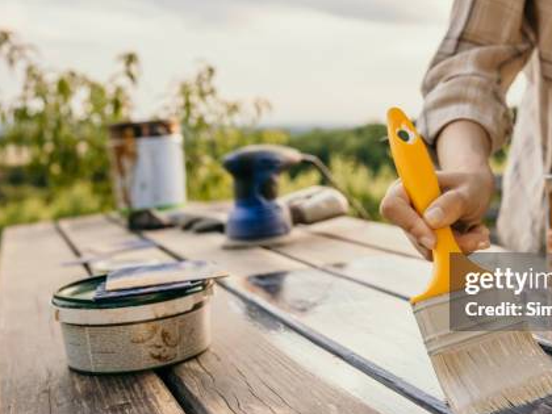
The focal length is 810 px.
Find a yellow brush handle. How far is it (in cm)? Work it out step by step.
Pixel: (421, 193)
Edges: (397, 108), (447, 292)
Span in the image = √((447 − 397)² + (292 − 108)²) = 191 px
Physical span ≈ 15.0 cm
Distance = focal length × physical span / span in the image = 810 × 15.0 / 191 = 63.6 cm
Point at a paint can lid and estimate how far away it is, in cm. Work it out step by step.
Pixel: (126, 306)
Edges: (53, 306), (210, 295)
Span in the image = √((210 − 53)² + (306 − 295)²) = 157 px
Physical span ≈ 13.9 cm
Distance = focal length × physical span / span in the image = 810 × 13.9 / 157 = 71.7 cm
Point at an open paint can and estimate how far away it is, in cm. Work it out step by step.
Pixel: (132, 326)
Edges: (62, 330), (209, 322)
Span in the image = √((209 − 62)² + (330 − 322)²) = 147 px
Physical span ≈ 12.9 cm
Distance = focal length × physical span / span in the image = 810 × 12.9 / 147 = 71.1 cm
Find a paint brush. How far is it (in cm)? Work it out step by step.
Pixel: (464, 350)
Edges: (388, 113), (504, 408)
Span in the image = √((504 − 388)² + (408 − 113)²) = 317 px
Physical span ≈ 23.3 cm
Distance = focal length × physical span / span in the image = 810 × 23.3 / 317 = 59.5 cm
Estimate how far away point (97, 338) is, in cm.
70.4
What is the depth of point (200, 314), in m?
0.749
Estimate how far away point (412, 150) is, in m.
0.638
